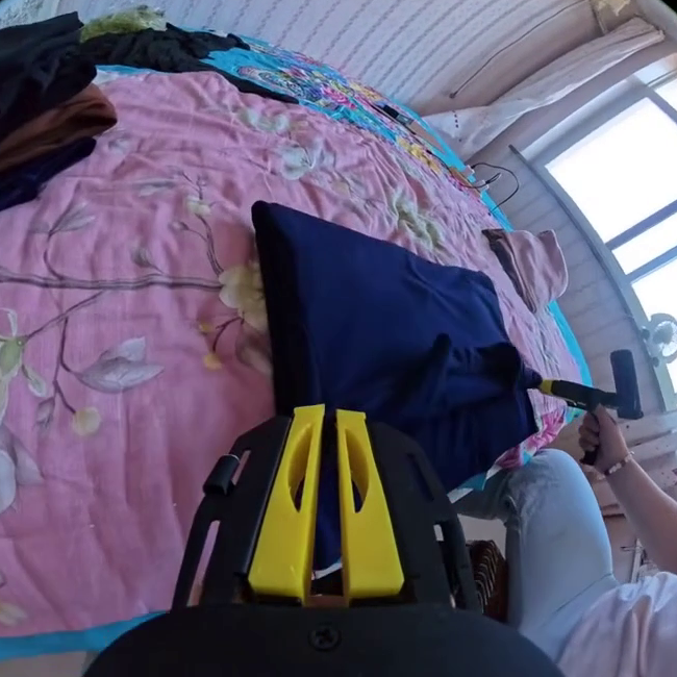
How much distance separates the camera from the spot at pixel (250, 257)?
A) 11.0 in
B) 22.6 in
A
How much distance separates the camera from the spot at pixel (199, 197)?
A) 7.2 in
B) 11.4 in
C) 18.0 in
B
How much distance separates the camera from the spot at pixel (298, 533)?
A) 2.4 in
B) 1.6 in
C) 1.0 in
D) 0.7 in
A
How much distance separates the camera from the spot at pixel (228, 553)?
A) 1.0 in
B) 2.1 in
B
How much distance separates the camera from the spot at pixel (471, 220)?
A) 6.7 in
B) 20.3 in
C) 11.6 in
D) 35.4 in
D
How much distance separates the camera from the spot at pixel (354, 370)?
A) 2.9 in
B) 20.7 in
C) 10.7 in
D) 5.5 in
C
